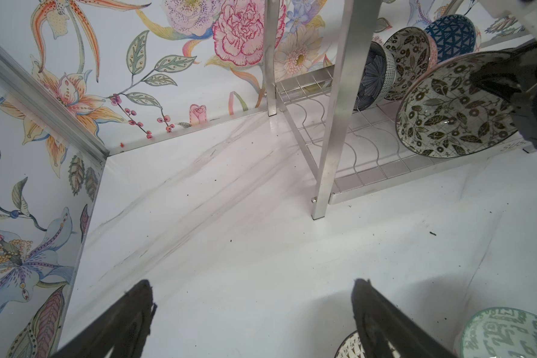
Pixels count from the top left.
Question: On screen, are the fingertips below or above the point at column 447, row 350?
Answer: above

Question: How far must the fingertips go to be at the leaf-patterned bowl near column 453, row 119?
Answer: 13.9 inches

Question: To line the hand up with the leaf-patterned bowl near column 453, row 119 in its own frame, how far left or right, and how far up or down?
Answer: 10.9 inches right / 1.1 inches up

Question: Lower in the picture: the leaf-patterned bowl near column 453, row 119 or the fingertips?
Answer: the fingertips

